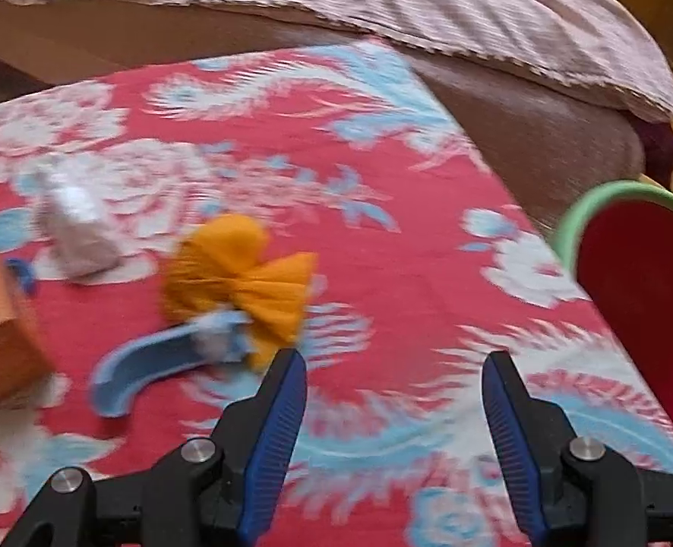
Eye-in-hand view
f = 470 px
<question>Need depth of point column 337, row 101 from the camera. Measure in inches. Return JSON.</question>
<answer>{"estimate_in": 12.5}</answer>
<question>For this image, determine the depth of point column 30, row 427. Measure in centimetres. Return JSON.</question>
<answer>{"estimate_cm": 16.5}</answer>
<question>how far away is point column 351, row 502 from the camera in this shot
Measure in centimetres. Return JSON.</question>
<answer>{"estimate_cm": 16.6}</answer>
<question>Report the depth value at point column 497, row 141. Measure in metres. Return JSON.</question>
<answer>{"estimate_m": 0.600}</answer>
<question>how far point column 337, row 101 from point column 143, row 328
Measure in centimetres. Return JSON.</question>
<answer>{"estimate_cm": 20.8}</answer>
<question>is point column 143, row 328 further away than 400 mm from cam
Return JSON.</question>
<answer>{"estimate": false}</answer>
